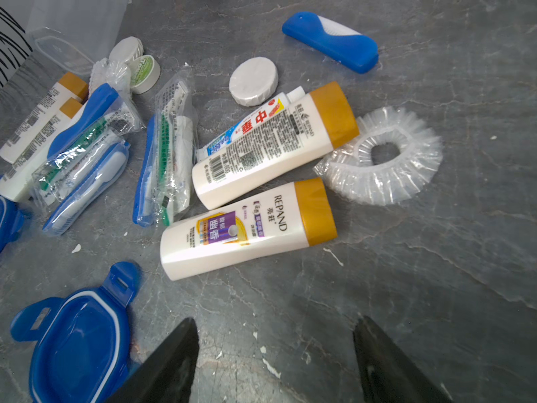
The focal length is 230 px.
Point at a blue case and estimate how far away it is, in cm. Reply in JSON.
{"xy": [348, 46], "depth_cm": 18.7}
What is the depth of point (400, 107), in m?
0.17
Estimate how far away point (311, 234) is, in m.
0.13
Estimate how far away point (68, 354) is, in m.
0.17
